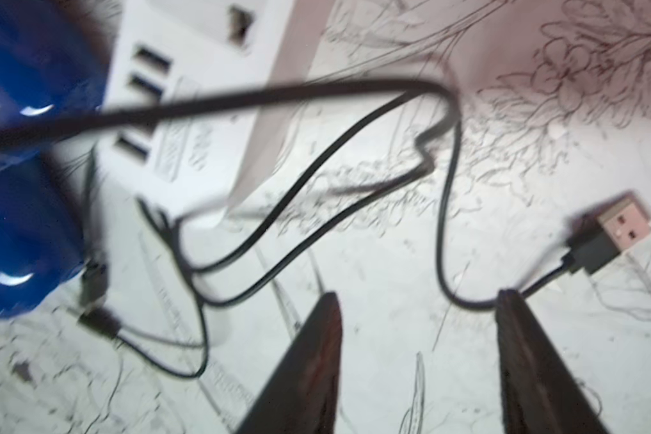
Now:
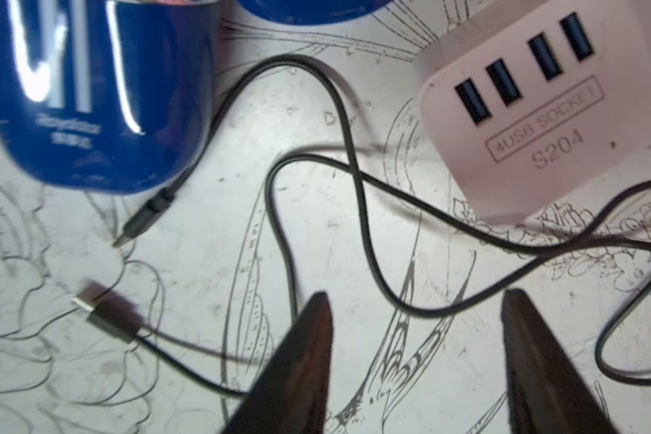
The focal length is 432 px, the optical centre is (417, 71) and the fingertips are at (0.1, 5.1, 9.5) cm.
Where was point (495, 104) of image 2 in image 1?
[146, 139]
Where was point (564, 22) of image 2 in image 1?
[142, 53]
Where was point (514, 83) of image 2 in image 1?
[145, 117]
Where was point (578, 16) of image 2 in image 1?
[143, 43]
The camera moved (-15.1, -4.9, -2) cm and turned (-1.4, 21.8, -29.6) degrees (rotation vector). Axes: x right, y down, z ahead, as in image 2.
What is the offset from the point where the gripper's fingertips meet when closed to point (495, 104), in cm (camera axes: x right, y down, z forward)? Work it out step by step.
In image 1: (146, 139)
Lens distortion: small
Corrected for the turn = (146, 139) rotated by (1.4, -21.8, 29.6) degrees = (-162, -104)
Shift in x = -162 - 495 = -657 px
Pixels from centre = -162 - 417 = -579 px
Depth = (focal length * move right - pixels from centre * move ahead) / shift = (432 * (-15.1) - (-579) * (-2)) / (-657) = (-6523.2 - 1158) / (-657) = -7681.2 / (-657) = 11.7 cm
Right of the camera = (x - centre x) * depth / focal length = (495 - 417) * 11.7 / 432 = 2.1 cm
Down from the camera = (y - centre y) * depth / focal length = (104 - 71) * 11.7 / 432 = 0.9 cm
Offset = (right, down, depth) - fingertips = (2.1, 0.9, 11.7) - (0.1, 5.1, 9.5) = (2.0, -4.2, 2.2) cm
Between the fingers? no
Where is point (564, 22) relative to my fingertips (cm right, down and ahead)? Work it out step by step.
In image 1: (142, 53)
Lens distortion: small
Corrected for the turn = (142, 53) rotated by (1.4, -21.8, 29.6) degrees = (-98, -210)
Shift in x = -98 - 564 = -662 px
Pixels from centre = -98 - 417 = -515 px
Depth = (focal length * move right - pixels from centre * move ahead) / shift = (432 * (-15.1) - (-515) * (-2)) / (-662) = (-6523.2 - 1030) / (-662) = -7553.2 / (-662) = 11.4 cm
Right of the camera = (x - centre x) * depth / focal length = (564 - 417) * 11.4 / 432 = 3.9 cm
Down from the camera = (y - centre y) * depth / focal length = (22 - 71) * 11.4 / 432 = -1.3 cm
Offset = (right, down, depth) - fingertips = (3.9, -1.3, 11.4) - (0.1, 5.1, 9.5) = (3.8, -6.4, 1.9) cm
Between the fingers? no
